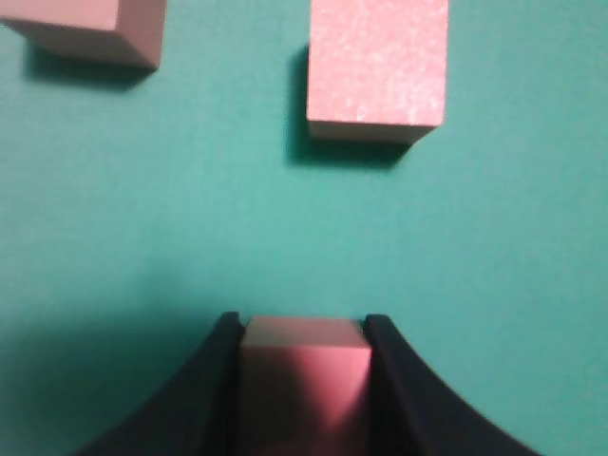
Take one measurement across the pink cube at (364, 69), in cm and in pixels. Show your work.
Physical span ≈ 3.3 cm
Opposite edges: (308, 67), (445, 72)
Span in the image = √((445 - 308)² + (72 - 67)²) = 137 px
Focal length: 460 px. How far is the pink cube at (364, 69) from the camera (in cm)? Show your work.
Distance from the camera = focal length × physical span / span in the image = 460 × 3.3 / 137 = 11.1 cm
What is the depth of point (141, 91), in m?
0.144
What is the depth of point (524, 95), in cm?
14.4
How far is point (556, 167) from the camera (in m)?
0.143
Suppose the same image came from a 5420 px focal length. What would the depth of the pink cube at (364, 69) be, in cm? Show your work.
Distance from the camera = focal length × physical span / span in the image = 5420 × 3.3 / 137 = 130.6 cm
